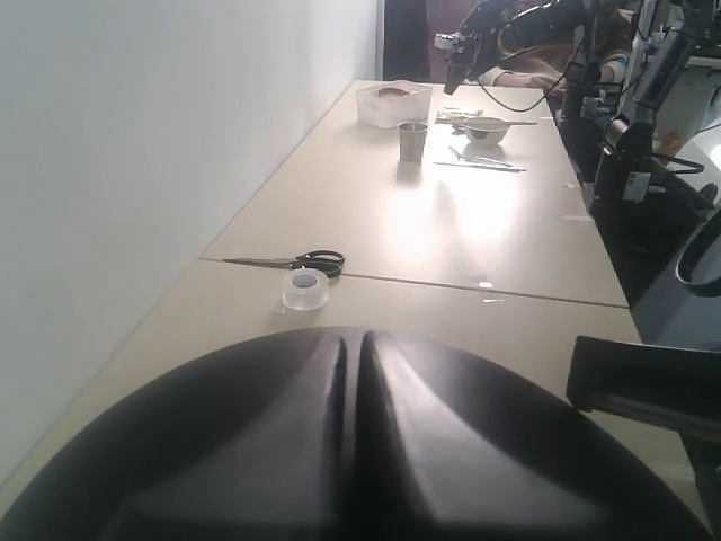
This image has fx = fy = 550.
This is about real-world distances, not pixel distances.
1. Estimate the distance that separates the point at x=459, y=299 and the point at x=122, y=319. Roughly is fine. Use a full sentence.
The point at x=459, y=299 and the point at x=122, y=319 are 0.48 m apart.
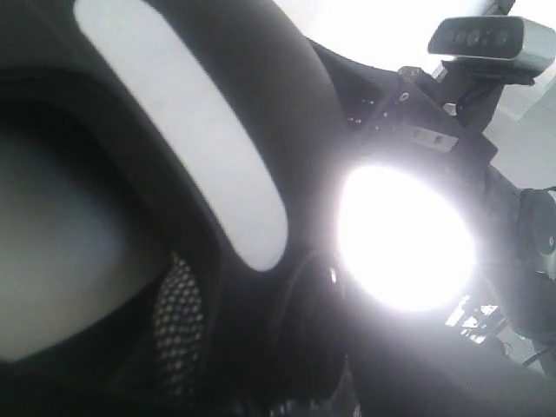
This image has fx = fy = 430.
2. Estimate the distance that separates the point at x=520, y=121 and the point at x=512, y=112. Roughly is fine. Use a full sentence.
The point at x=520, y=121 and the point at x=512, y=112 are 0.34 m apart.
